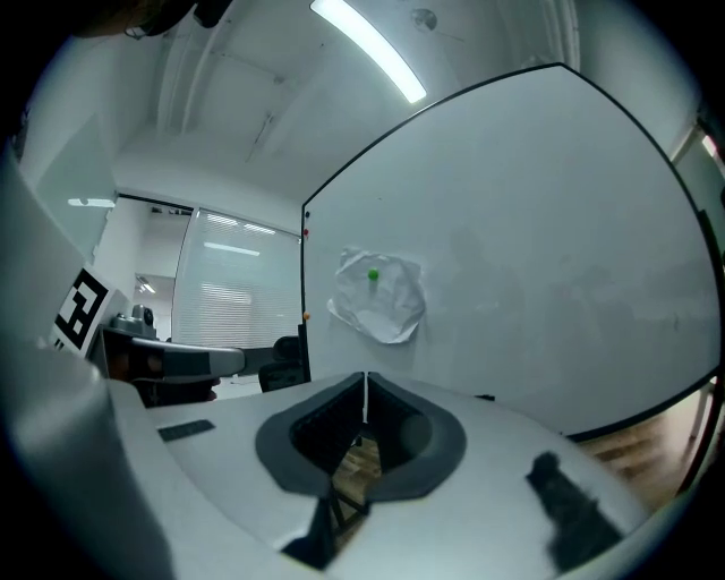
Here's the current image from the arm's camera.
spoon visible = no
the paper near 377,296 observed depth = 1.4 feet
